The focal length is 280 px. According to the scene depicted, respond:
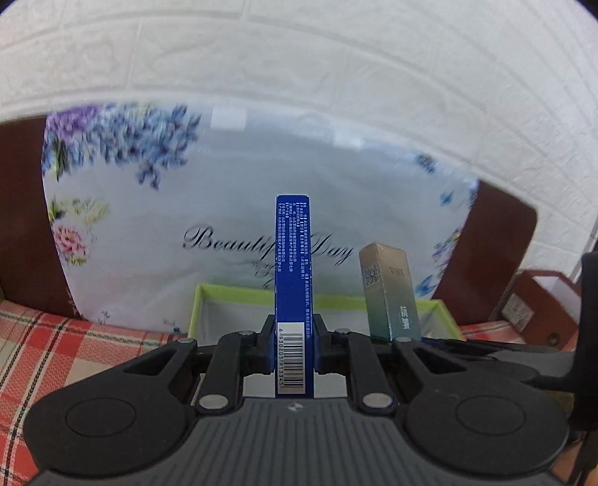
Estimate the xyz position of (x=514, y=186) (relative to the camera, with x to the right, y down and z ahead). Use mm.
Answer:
(341, -103, 322)

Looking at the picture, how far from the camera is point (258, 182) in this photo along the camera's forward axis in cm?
23.9

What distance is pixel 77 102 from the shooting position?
0.581 ft

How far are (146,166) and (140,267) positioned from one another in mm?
107

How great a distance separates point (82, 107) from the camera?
0.573 feet

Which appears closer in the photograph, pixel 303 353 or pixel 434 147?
pixel 303 353

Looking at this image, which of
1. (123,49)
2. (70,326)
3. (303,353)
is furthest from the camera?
(70,326)

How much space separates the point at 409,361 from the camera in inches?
3.06

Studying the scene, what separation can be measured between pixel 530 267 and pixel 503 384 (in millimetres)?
596

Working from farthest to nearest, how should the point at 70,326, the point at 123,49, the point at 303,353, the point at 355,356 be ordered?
the point at 70,326, the point at 123,49, the point at 303,353, the point at 355,356

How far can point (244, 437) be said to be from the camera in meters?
0.048

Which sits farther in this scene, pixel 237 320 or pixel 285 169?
pixel 237 320

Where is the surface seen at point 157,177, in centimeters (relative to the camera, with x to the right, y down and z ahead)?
(-12.0, -6.7, 21.7)

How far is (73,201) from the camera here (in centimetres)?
20.4

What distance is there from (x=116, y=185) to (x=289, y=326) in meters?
0.203

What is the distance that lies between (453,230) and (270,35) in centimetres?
30.3

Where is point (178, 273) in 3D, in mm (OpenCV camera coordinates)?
(-121, 21, 272)

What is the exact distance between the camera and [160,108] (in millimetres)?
193

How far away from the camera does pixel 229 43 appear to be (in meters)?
0.188

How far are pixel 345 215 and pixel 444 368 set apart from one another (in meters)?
0.211

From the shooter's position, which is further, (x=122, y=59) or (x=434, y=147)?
(x=434, y=147)

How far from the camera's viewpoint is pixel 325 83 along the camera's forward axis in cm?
22.3

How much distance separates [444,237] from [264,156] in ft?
0.791
